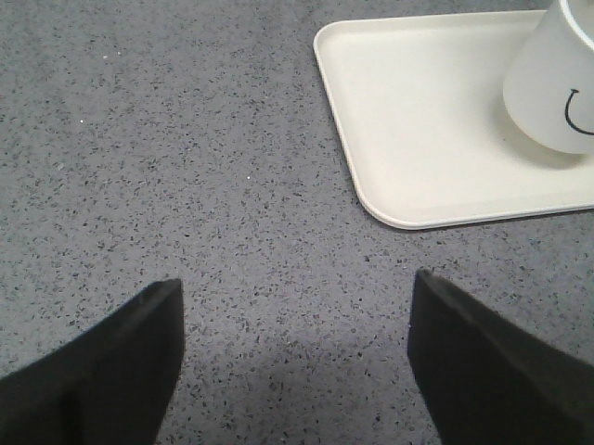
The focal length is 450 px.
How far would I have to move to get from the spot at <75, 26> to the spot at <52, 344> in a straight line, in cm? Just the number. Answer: 29
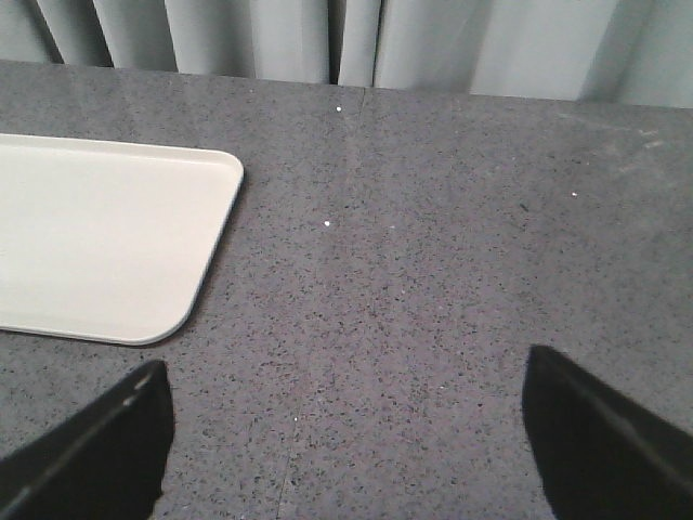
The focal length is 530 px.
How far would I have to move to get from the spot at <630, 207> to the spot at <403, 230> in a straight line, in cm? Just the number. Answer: 21
